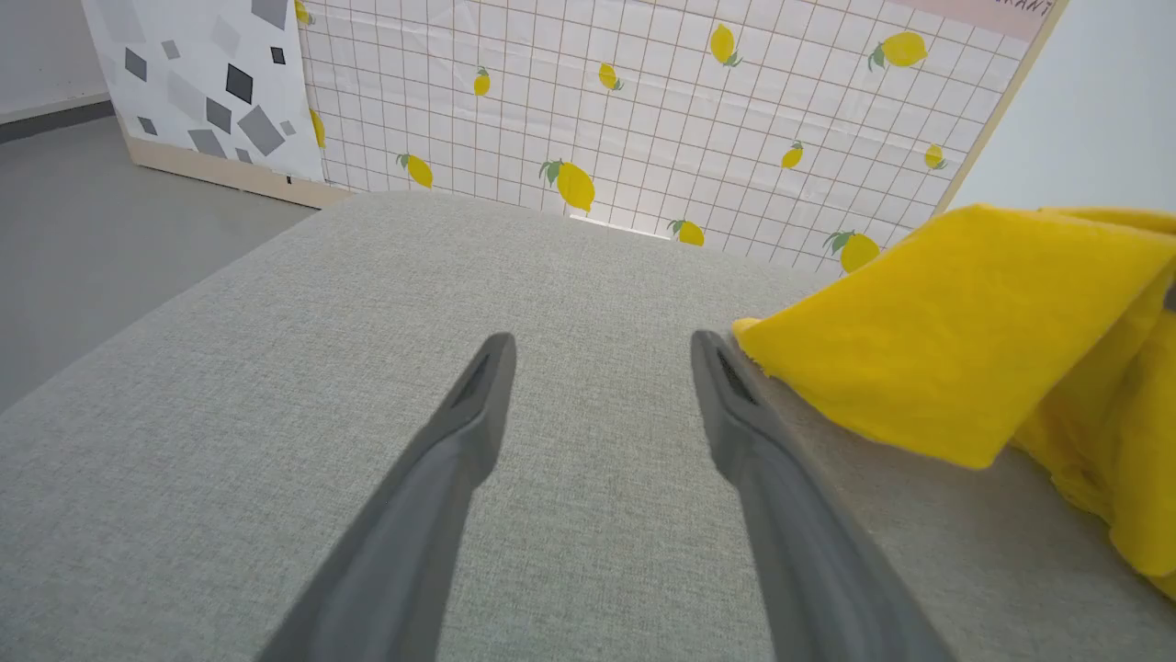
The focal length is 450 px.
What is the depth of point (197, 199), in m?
1.027
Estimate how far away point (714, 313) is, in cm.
32.2
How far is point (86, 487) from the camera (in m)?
0.174
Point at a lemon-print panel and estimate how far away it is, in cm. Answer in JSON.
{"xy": [643, 119], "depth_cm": 82.3}
